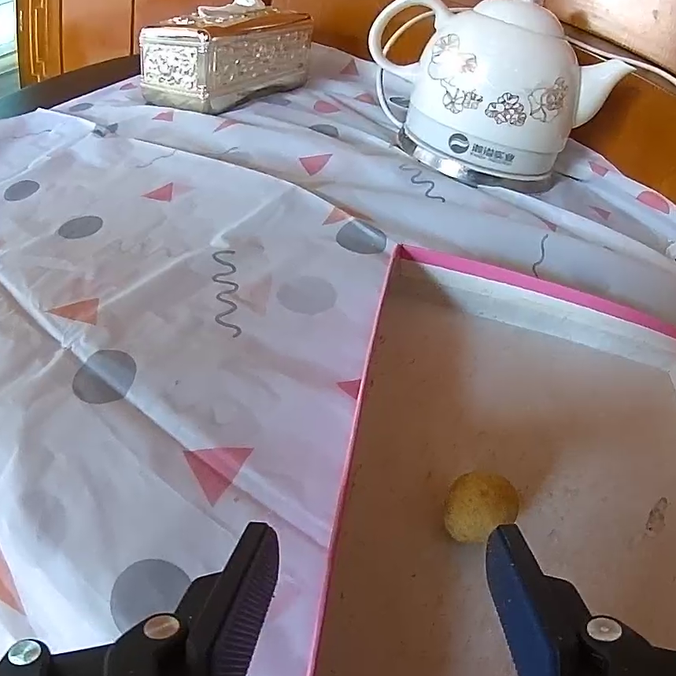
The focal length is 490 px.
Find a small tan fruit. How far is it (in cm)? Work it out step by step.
Position in the image: (482, 502)
Edges: (481, 471), (481, 542)
Size in pixels = 542 - 471 = 71 px
True size ~ 2.4 cm
Depth = focal length * true size / size in pixels = 490 * 2.4 / 71 = 16.6 cm
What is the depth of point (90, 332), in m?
0.20
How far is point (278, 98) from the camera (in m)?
0.44
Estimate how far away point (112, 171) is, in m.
0.30
